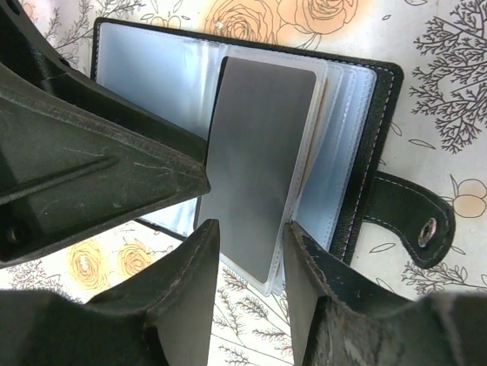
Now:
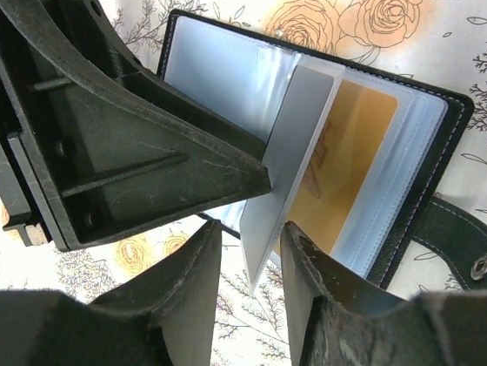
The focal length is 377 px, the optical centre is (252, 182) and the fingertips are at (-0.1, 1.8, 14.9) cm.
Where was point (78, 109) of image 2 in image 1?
out of view
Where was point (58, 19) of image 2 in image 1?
out of view
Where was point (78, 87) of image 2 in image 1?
out of view
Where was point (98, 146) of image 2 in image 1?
[17, 155]
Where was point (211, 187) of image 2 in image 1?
[146, 191]
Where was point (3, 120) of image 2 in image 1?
out of view
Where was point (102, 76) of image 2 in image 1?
[14, 77]
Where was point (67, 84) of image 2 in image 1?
out of view
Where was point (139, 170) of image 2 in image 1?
[64, 178]
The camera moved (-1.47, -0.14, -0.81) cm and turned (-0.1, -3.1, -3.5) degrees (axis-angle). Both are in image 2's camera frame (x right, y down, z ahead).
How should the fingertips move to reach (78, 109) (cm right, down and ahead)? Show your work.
Same point in image 1: out of view, so can't triangulate
Depth ≈ 13.8 cm
Right of the camera = (x − centre x) × depth ÷ focal length = (78 − 252) × 13.8 ÷ 377 = -6.4 cm
Down from the camera = (y − centre y) × depth ÷ focal length = (109 − 182) × 13.8 ÷ 377 = -2.7 cm
From the fingertips = (right, down, depth) − fingertips = (-6.4, -2.7, 13.8) − (-0.1, 1.8, 14.9) = (-6.3, -4.5, -1.1) cm
Between the fingers? no
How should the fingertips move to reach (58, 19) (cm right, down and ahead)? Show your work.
Same point in image 1: out of view, so can't triangulate
Depth ≈ 17.0 cm
Right of the camera = (x − centre x) × depth ÷ focal length = (58 − 252) × 17.0 ÷ 377 = -8.7 cm
Down from the camera = (y − centre y) × depth ÷ focal length = (19 − 182) × 17.0 ÷ 377 = -7.4 cm
From the fingertips = (right, down, depth) − fingertips = (-8.7, -7.4, 17.0) − (-0.1, 1.8, 14.9) = (-8.6, -9.2, 2.1) cm
Between the fingers? no
